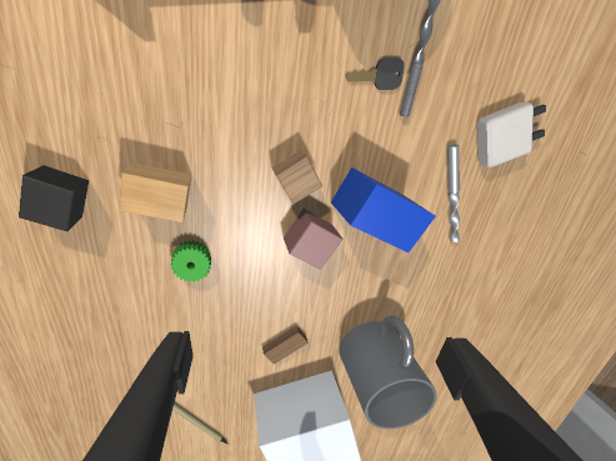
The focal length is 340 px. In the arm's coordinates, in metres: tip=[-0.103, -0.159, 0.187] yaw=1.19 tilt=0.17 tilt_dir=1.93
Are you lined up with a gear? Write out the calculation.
Gear: at (191, 261)
Going straight down, the gripper lands at: (260, 187)
Error right in the image: about -0.068 m
Error up in the image: about -0.067 m
Image right, in the arm's axes = (cos(yaw), sin(yaw)) = (cos(1.19), sin(1.19)) = (0.372, 0.928)
Image up, in the arm's axes = (-sin(yaw), cos(yaw)) = (-0.928, 0.372)
Move = error right * image right + error up * image up = -0.068 * (0.372, 0.928) + (-0.067) * (-0.928, 0.372) = (0.037, -0.088) m
Goal = tip + move = (-0.103, -0.159) + (0.037, -0.088) = (-0.066, -0.247) m
Distance to move = sqrt(0.037^2 + (-0.088)^2) = 0.095 m
Lined up (within 0.02 m)? 0.095 >= 0.02, so no
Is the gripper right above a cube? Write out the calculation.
Cube: at (298, 176)
Going straight down, the gripper lands at: (260, 187)
Error right in the image: about 0.028 m
Error up in the image: about 0.017 m
Image right, in the arm's axes = (cos(yaw), sin(yaw)) = (cos(1.19), sin(1.19)) = (0.372, 0.928)
Image up, in the arm's axes = (-sin(yaw), cos(yaw)) = (-0.928, 0.372)
Move = error right * image right + error up * image up = 0.028 * (0.372, 0.928) + 0.017 * (-0.928, 0.372) = (-0.005, 0.032) m
Goal = tip + move = (-0.103, -0.159) + (-0.005, 0.032) = (-0.108, -0.127) m
Distance to move = sqrt((-0.005)^2 + 0.032^2) = 0.032 m
Lined up (within 0.02 m)? 0.032 >= 0.02, so no
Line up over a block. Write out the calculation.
Block: at (311, 239)
Going straight down, the gripper lands at: (260, 187)
Error right in the image: about 0.043 m
Error up in the image: about -0.038 m
Image right, in the arm's axes = (cos(yaw), sin(yaw)) = (cos(1.19), sin(1.19)) = (0.372, 0.928)
Image up, in the arm's axes = (-sin(yaw), cos(yaw)) = (-0.928, 0.372)
Move = error right * image right + error up * image up = 0.043 * (0.372, 0.928) + (-0.038) * (-0.928, 0.372) = (0.051, 0.026) m
Goal = tip + move = (-0.103, -0.159) + (0.051, 0.026) = (-0.052, -0.133) m
Distance to move = sqrt(0.051^2 + 0.026^2) = 0.057 m
Lined up before the move (within 0.02 m)? 0.057 >= 0.02, so no
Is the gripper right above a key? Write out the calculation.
Key: at (381, 74)
Going straight down, the gripper lands at: (260, 187)
Error right in the image: about 0.098 m
Error up in the image: about 0.093 m
Image right, in the arm's axes = (cos(yaw), sin(yaw)) = (cos(1.19), sin(1.19)) = (0.372, 0.928)
Image up, in the arm's axes = (-sin(yaw), cos(yaw)) = (-0.928, 0.372)
Move = error right * image right + error up * image up = 0.098 * (0.372, 0.928) + 0.093 * (-0.928, 0.372) = (-0.050, 0.126) m
Goal = tip + move = (-0.103, -0.159) + (-0.050, 0.126) = (-0.153, -0.033) m
Distance to move = sqrt((-0.050)^2 + 0.126^2) = 0.136 m
Lined up (within 0.02 m)? 0.136 >= 0.02, so no
